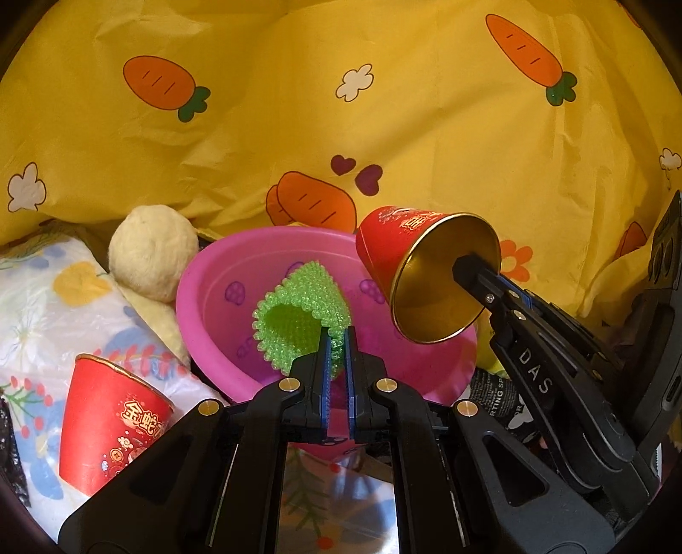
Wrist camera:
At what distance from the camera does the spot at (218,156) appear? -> ~40.1 centimetres
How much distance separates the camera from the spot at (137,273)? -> ~25.0 centimetres
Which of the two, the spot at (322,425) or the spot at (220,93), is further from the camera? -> the spot at (220,93)
